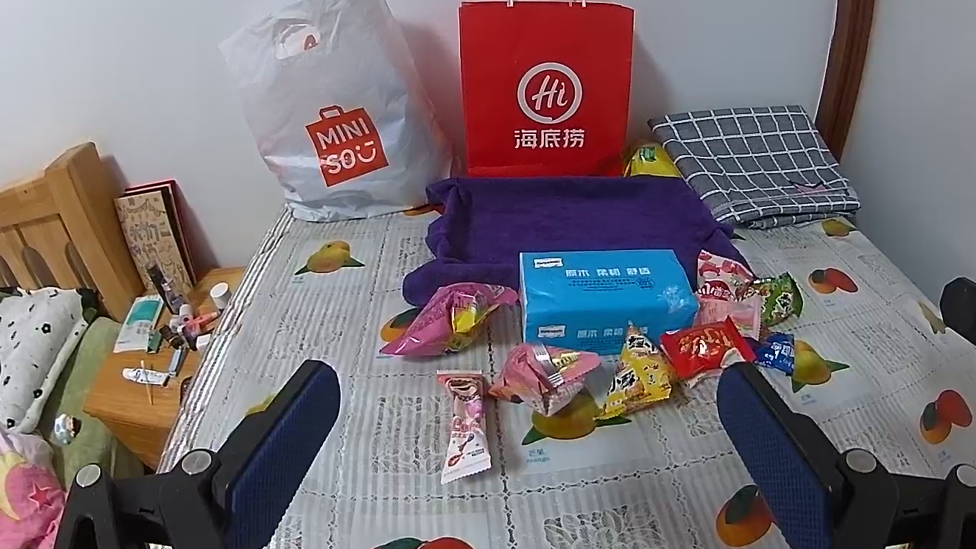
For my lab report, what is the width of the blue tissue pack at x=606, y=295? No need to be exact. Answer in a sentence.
The span of the blue tissue pack at x=606, y=295 from edge to edge is 100 mm.
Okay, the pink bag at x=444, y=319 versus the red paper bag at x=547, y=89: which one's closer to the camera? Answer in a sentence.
Comparing the pink bag at x=444, y=319 with the red paper bag at x=547, y=89, the nearer to the camera is the pink bag.
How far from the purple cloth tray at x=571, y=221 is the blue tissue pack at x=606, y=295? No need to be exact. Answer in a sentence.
The real-world distance between the blue tissue pack at x=606, y=295 and the purple cloth tray at x=571, y=221 is approximately 217 mm.
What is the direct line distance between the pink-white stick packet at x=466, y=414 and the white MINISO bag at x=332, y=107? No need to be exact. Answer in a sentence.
Measured in 3D, the distance from the pink-white stick packet at x=466, y=414 to the white MINISO bag at x=332, y=107 is 394 mm.
